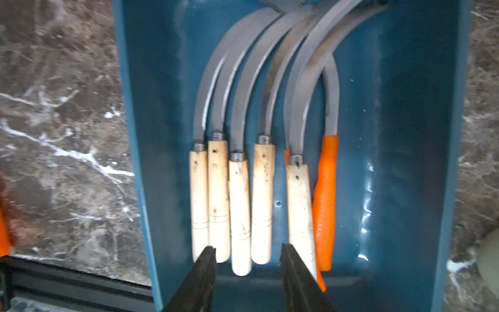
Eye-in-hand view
Along the gripper's own axes, the teal storage box at (404, 135) is offset from the fingertips by 6 in to the right, 1 in up and 4 in forward.
